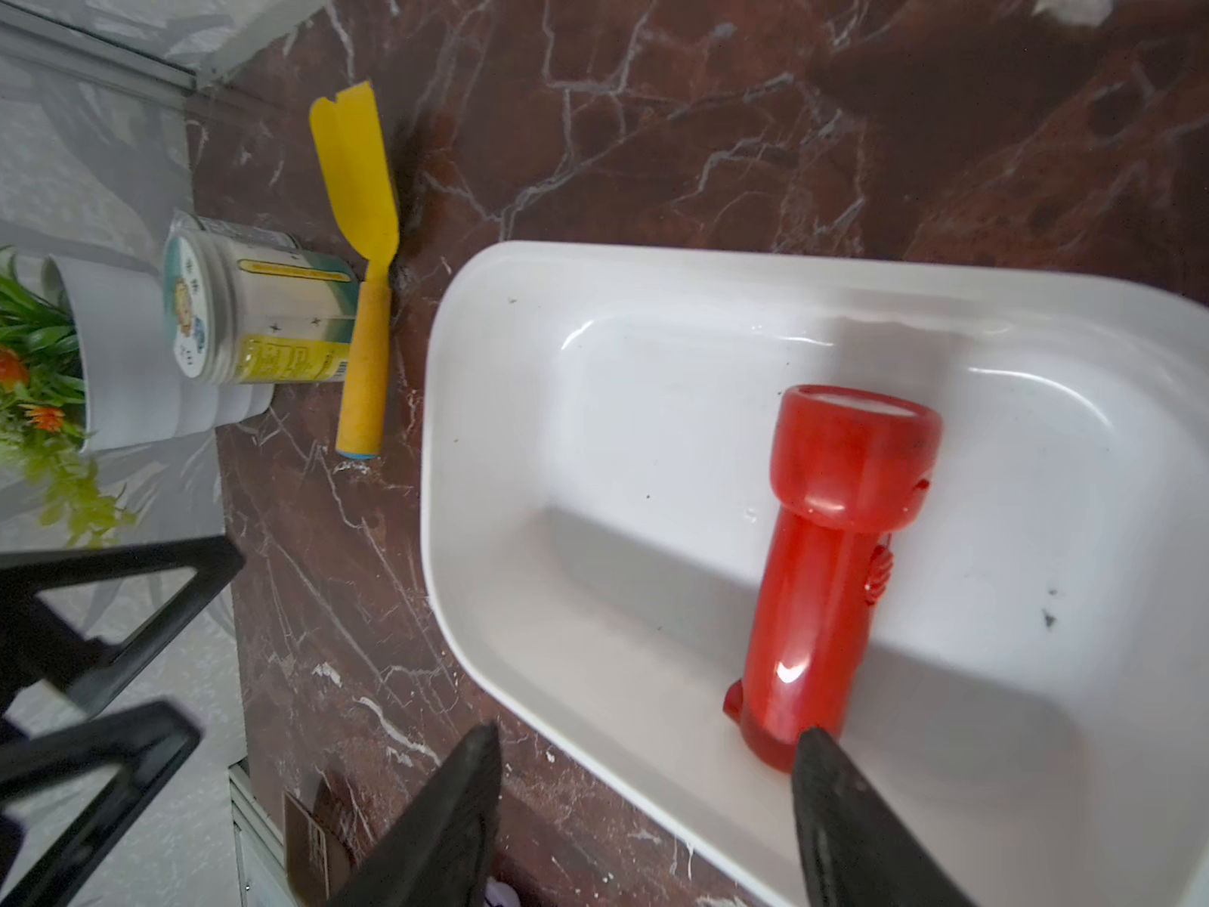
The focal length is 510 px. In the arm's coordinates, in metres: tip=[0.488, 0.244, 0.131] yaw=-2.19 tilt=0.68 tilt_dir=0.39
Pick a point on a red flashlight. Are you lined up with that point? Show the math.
Red flashlight: at (858, 442)
Going straight down, the gripper lands at: (792, 599)
Offset right in the image ≈ 0.018 m
Offset up in the image ≈ 0.049 m
Image right, in the arm's axes = (cos(yaw), sin(yaw)) = (cos(-2.19), sin(-2.19)) = (-0.580, -0.814)
Image up, in the arm's axes = (-sin(yaw), cos(yaw)) = (0.814, -0.580)
Move = offset right × image right + offset up × image up = 0.018 × (-0.580, -0.814) + 0.049 × (0.814, -0.580) = (0.029, -0.043) m
New position = tip + move = (0.488, 0.244) + (0.029, -0.043) = (0.517, 0.201) m
Distance to move = √(0.029² + (-0.043)²) = 0.052 m
Lined up (within 0.02 m)? 0.052 ≥ 0.02, so no
